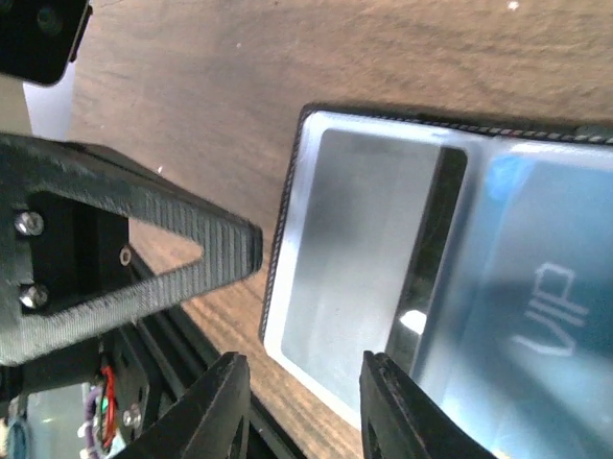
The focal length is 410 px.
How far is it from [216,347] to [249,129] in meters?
0.115

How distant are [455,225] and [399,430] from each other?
58 millimetres

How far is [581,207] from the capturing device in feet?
0.284

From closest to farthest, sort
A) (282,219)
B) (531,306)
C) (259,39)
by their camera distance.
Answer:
(531,306) → (282,219) → (259,39)

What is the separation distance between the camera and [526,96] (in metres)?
0.105

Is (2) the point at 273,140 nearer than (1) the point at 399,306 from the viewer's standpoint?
No

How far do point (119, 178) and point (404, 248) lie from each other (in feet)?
0.273

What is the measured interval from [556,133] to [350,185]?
58 millimetres

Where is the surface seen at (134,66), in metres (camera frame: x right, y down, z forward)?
(-0.135, -0.128, 0.315)

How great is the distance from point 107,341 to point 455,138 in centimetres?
29.5

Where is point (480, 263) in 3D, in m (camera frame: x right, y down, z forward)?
(0.043, 0.008, 0.102)

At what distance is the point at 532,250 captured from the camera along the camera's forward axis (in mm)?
93

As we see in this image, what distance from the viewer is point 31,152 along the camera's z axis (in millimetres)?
108

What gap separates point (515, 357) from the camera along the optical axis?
3.75 inches

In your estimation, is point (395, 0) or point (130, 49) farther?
point (130, 49)

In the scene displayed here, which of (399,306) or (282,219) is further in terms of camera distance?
(282,219)

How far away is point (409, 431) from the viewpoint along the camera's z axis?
0.062 metres

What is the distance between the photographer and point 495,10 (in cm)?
11.1

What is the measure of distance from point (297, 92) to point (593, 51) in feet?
0.347

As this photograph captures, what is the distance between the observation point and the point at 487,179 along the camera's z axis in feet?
0.331

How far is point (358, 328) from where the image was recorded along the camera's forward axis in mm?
131

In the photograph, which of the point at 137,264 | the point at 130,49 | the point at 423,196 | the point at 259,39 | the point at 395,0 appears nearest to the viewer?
the point at 423,196

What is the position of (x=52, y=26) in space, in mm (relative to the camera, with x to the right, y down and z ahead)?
(-84, -67, 131)
